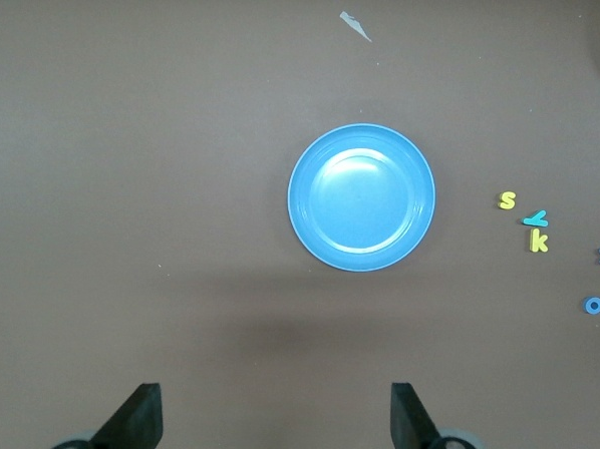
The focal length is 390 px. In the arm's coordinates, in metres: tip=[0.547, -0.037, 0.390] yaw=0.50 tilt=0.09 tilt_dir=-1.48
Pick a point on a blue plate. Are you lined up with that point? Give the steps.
Blue plate: pixel (362, 185)
Where the gripper would land: (304, 245)
Gap right in the picture ≈ 0.082 m
Gap up in the picture ≈ 0.078 m
Picture right, in the arm's axes = (cos(yaw), sin(yaw)) = (cos(0.50), sin(0.50)) = (0.878, 0.479)
Picture up, in the arm's axes = (-sin(yaw), cos(yaw)) = (-0.479, 0.878)
Move = gap right × picture right + gap up × picture up = 0.082 × (0.878, 0.479) + 0.078 × (-0.479, 0.878) = (0.035, 0.108) m
Goal = tip + move = (0.547, -0.037) + (0.035, 0.108) = (0.582, 0.071) m
Distance to move = √(0.035² + 0.108²) = 0.114 m
Lined up (within 0.02 m)? 0.114 ≥ 0.02, so no
